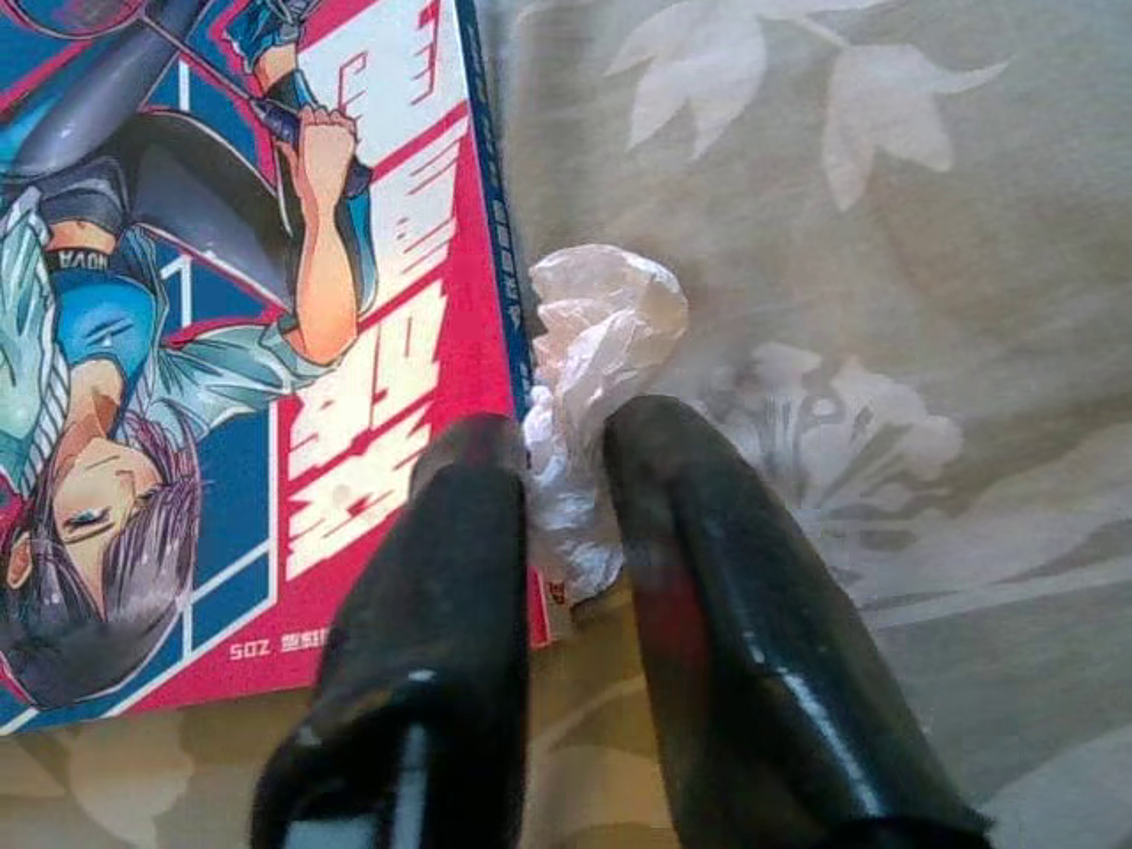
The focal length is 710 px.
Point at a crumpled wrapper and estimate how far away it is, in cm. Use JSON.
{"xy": [593, 379], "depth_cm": 12.4}
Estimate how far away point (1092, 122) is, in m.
0.124
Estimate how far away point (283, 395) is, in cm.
14.3
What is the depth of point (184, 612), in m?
0.135
